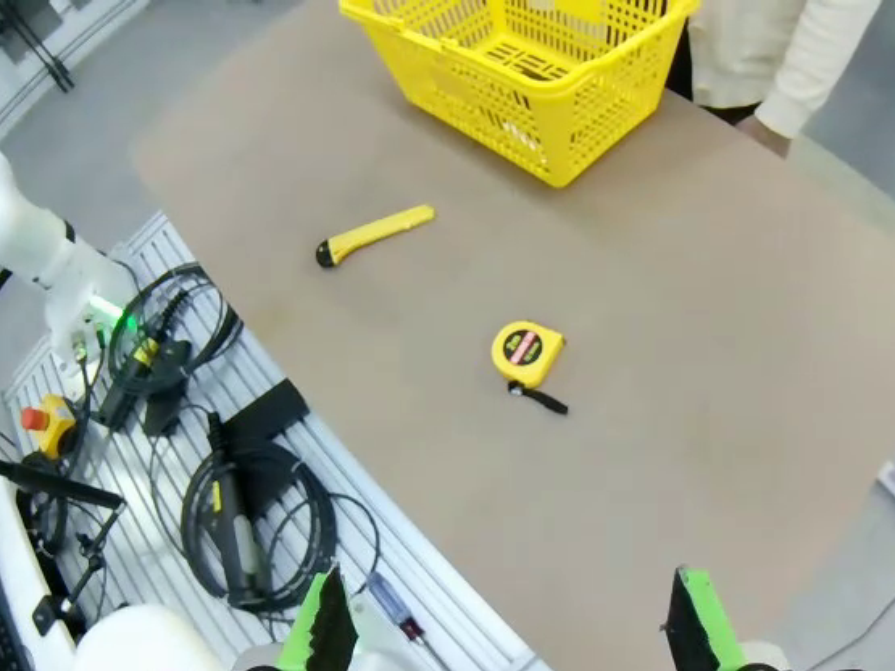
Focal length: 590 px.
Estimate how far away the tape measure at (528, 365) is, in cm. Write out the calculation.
Real size ≈ 7.4 cm
Edges: (526, 321), (530, 397)
Size in pixels = sqrt((530 - 526)^2 + (397 - 321)^2) = 76 px
Distance from the camera = focal length * real size / size in pixels = 590 * 7.4 / 76 = 57.4 cm
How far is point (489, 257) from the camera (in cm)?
61.8
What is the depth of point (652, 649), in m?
0.467
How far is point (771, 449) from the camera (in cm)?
50.9
